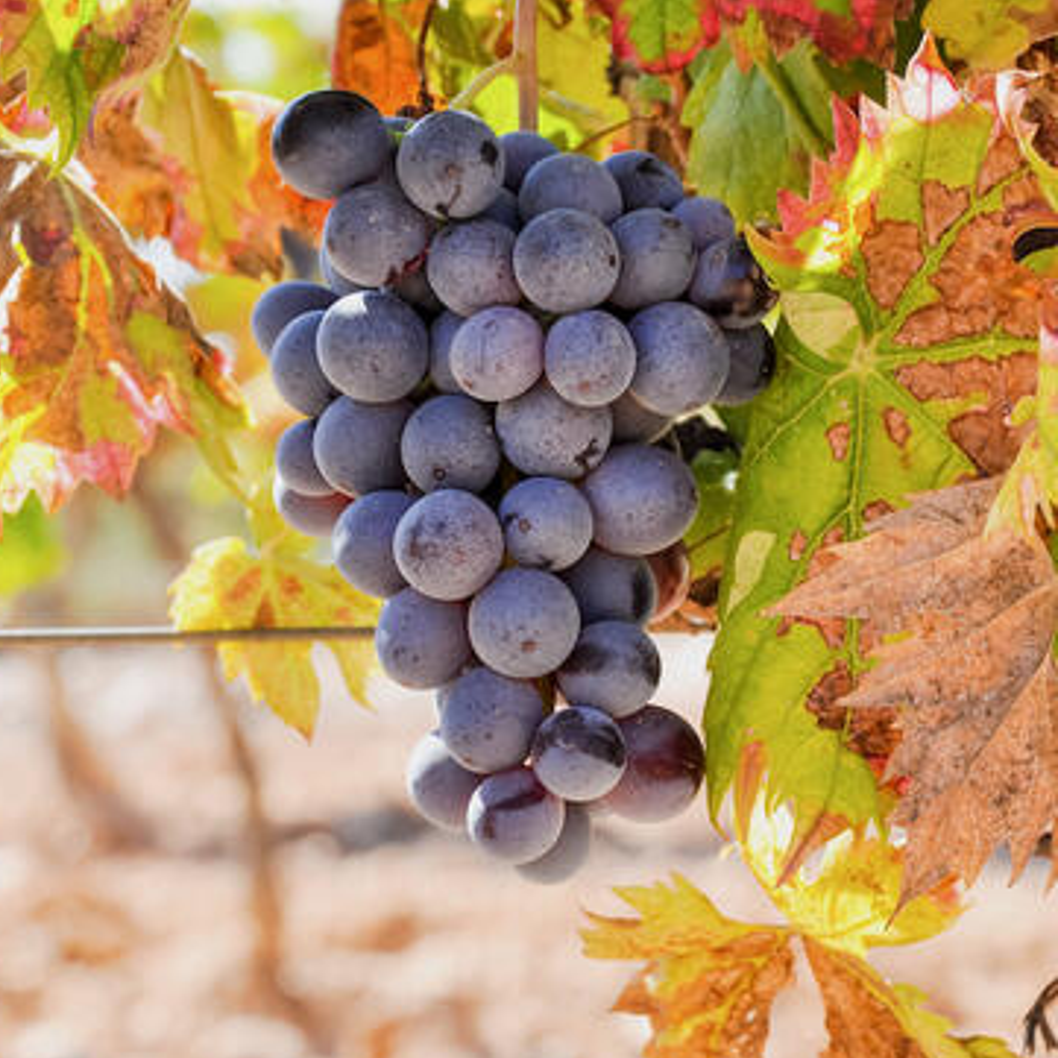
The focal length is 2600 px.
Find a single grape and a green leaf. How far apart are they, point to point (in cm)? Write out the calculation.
Single grape: pixel (552, 435), depth ≈ 36.9 cm
Green leaf: pixel (866, 408), depth ≈ 37.1 cm
Offset in the image plane ≈ 4.5 cm
Depth offset = 37.1 − 36.9 = 0.2 cm
Straight-line distance = √(offset in the image plane² + depth offset²) = √(4.5² + 0.2²) = 4.5 cm
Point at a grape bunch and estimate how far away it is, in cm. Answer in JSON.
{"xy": [511, 444], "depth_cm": 37.2}
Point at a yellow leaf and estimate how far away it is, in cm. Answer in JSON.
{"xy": [696, 986], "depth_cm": 41.5}
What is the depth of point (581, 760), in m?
0.360
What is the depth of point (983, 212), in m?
0.368
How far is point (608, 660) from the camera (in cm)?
36.9
